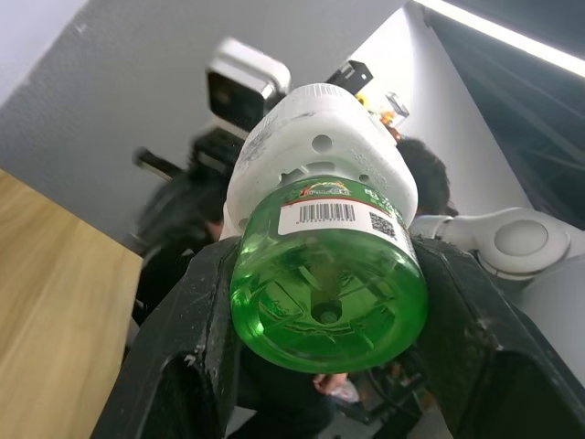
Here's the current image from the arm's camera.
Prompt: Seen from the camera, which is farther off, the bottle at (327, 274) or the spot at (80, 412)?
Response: spot at (80, 412)

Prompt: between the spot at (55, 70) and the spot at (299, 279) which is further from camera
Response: spot at (55, 70)

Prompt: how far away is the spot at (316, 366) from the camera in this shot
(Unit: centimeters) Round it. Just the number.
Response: 9

